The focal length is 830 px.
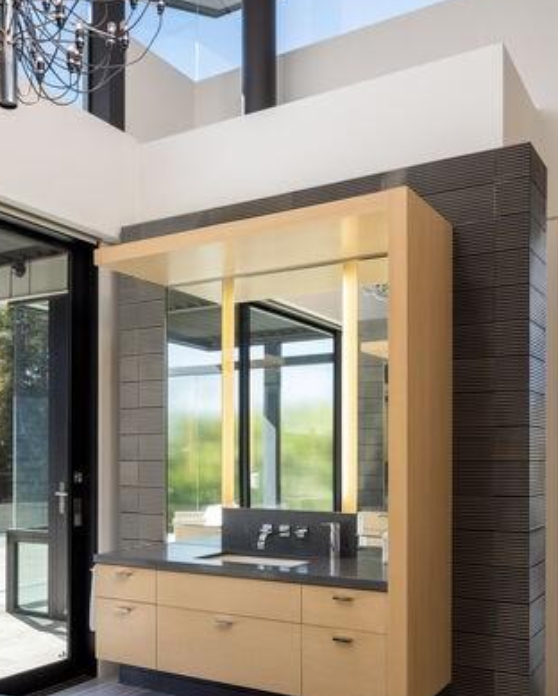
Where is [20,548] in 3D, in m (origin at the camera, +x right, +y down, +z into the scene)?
(-1.30, 1.01, 4.11)

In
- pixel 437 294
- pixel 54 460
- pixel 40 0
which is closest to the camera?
pixel 40 0

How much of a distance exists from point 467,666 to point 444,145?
2.19 m

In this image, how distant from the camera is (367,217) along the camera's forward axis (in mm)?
3268

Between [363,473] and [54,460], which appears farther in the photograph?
[54,460]

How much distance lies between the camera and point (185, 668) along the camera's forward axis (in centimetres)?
354

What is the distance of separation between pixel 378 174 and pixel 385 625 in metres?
1.96

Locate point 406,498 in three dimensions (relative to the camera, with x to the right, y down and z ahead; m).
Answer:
(0.46, 0.54, 3.02)

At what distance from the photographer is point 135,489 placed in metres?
4.47

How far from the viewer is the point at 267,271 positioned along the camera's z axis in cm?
409

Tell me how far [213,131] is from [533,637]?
289 cm

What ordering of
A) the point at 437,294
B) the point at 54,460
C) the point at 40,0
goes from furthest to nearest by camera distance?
the point at 54,460 → the point at 437,294 → the point at 40,0

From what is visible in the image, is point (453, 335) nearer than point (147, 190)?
Yes

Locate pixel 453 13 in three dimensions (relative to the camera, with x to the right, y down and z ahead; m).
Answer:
(0.95, -1.83, 4.67)

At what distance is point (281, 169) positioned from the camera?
419 centimetres

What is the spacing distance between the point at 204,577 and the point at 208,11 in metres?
3.62

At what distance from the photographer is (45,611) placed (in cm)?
421

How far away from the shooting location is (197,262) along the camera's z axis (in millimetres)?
3923

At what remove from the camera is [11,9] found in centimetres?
235

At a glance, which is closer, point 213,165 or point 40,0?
point 40,0

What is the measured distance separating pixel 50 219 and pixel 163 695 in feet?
8.03

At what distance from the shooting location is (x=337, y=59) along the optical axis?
16.5 feet

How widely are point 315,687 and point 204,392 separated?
5.44ft
